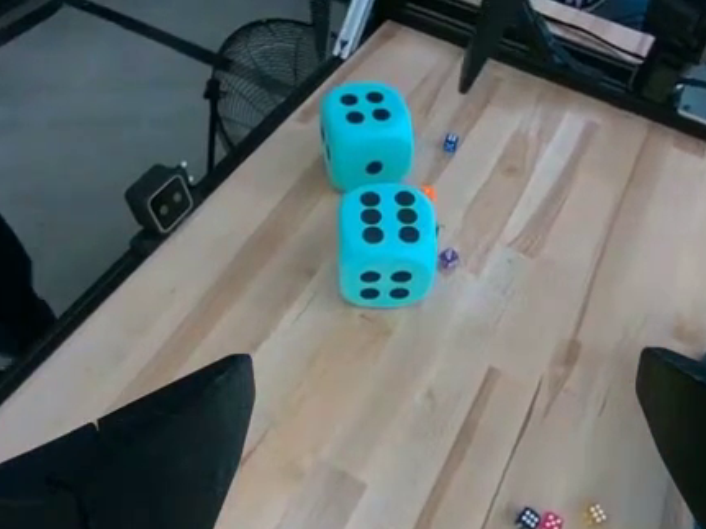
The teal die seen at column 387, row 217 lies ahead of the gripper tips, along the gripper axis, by 33.1 cm.
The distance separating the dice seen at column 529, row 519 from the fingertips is 32.2 cm.
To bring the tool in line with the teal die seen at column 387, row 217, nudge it left.
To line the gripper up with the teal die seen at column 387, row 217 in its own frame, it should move 2.8 cm to the left and 4.2 cm down.
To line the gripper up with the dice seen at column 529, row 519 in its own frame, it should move 7.7 cm to the right and 23.6 cm down.
